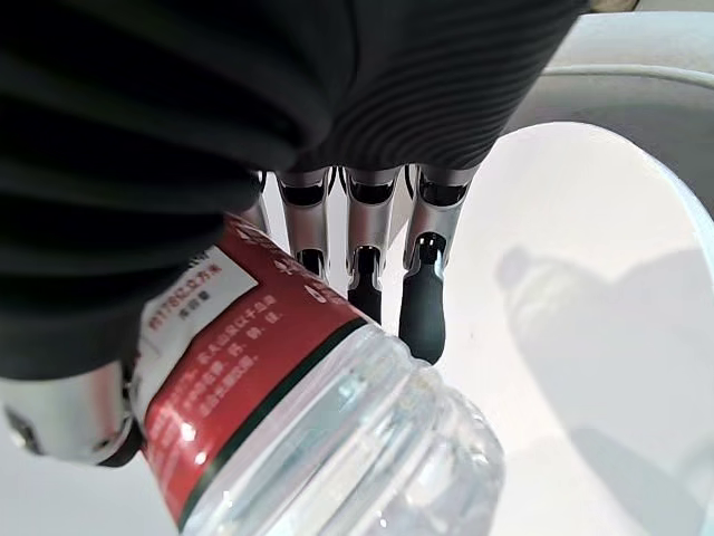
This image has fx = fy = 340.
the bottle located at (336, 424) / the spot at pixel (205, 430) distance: 0.027 meters.
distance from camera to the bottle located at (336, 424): 0.065 meters.
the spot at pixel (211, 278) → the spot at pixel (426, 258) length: 0.084 meters.
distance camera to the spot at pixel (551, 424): 0.201 meters.
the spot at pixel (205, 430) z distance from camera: 0.068 meters.
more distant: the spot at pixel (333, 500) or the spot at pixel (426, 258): The spot at pixel (426, 258).
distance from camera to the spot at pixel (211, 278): 0.075 meters.
